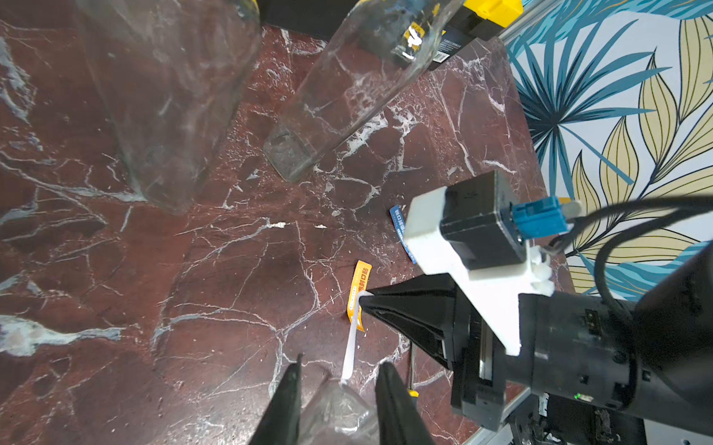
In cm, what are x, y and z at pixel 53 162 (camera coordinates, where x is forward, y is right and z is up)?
(20.4, -23.8, 4.4)

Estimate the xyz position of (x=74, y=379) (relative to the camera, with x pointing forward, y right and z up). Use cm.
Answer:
(19.1, -20.2, -10.5)

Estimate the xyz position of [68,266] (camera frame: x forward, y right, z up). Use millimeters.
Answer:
(199, -217, -31)

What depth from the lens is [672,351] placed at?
0.415ft

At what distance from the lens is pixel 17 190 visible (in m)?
0.19

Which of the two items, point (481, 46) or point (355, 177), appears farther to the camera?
point (481, 46)

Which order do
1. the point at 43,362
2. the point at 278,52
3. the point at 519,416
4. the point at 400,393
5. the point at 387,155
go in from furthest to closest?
the point at 519,416
the point at 387,155
the point at 278,52
the point at 43,362
the point at 400,393

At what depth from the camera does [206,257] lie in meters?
0.26

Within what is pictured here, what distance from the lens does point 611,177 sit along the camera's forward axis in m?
0.66

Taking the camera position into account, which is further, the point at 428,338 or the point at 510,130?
the point at 510,130

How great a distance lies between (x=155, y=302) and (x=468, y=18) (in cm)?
48.9

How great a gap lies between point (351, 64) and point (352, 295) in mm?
239

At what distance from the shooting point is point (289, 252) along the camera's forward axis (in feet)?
1.00

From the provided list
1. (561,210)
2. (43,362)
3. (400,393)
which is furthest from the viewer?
(43,362)

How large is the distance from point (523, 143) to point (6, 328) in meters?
0.86

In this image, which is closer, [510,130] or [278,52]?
[278,52]

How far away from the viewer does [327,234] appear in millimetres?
336

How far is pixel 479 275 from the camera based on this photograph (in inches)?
5.36

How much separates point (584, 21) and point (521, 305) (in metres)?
0.80

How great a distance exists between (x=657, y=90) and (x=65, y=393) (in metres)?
0.96

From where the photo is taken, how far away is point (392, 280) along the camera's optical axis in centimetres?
38.0

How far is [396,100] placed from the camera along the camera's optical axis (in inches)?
18.07

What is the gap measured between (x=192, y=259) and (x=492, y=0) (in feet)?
1.53
